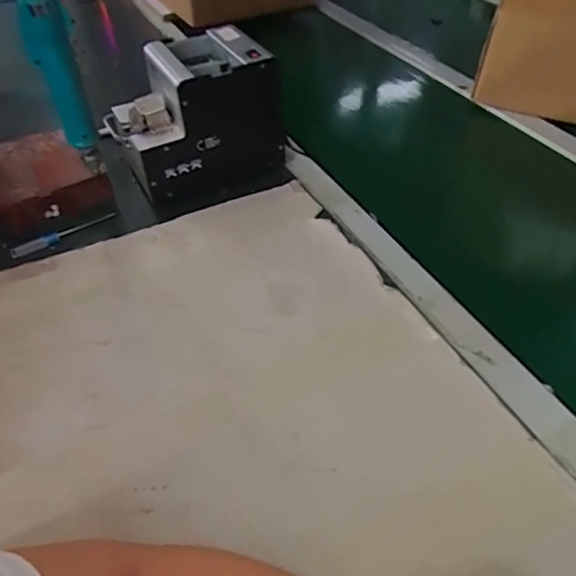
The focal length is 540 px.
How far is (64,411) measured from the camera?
1.511ft

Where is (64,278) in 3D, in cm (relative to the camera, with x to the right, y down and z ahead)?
(-23.7, -1.0, 57.8)

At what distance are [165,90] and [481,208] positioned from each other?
21.32 inches

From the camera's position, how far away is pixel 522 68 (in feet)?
2.455

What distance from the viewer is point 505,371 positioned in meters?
0.477

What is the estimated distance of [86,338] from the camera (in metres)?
0.518

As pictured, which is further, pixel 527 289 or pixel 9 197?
pixel 527 289

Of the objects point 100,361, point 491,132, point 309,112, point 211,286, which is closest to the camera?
point 100,361

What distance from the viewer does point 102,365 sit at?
495mm

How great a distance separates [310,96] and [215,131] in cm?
71.3

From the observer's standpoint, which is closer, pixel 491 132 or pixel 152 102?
pixel 152 102

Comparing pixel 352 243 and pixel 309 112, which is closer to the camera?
pixel 352 243

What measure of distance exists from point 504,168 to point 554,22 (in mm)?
223

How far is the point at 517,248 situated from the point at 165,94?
23.88 inches

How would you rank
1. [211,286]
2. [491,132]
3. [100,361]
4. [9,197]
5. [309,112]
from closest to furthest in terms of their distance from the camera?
[100,361] → [211,286] → [9,197] → [491,132] → [309,112]

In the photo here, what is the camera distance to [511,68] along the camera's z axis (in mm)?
755

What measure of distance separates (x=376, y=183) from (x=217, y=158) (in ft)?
4.293

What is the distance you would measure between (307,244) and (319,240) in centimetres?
1.4

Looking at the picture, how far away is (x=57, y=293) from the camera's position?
568 mm

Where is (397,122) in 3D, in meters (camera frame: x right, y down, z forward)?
(0.355, -0.536, 1.766)

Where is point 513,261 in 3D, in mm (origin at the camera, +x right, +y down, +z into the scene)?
(378, -44, 911)

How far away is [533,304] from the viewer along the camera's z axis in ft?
3.004

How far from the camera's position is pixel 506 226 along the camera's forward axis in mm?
895
